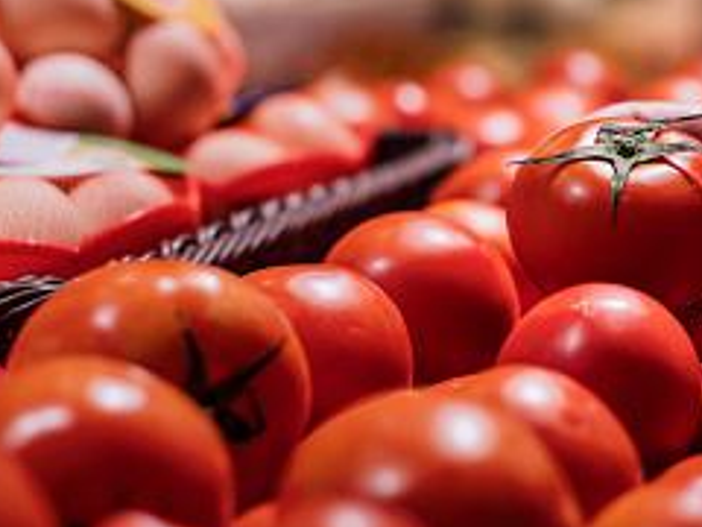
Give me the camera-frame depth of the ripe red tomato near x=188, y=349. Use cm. 44.6 cm
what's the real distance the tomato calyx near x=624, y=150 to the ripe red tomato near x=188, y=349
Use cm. 16.1 cm
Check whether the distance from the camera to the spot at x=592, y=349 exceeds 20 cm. yes
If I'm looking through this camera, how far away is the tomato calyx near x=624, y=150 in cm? 55.0 cm
